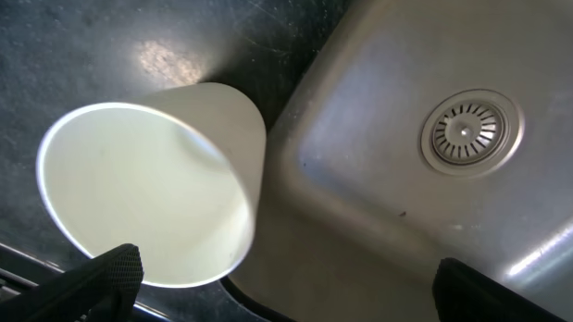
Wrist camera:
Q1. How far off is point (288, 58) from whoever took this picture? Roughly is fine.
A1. 7 inches.

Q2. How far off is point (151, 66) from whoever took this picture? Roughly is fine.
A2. 7 inches.

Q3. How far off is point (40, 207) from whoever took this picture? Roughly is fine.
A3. 9 inches.

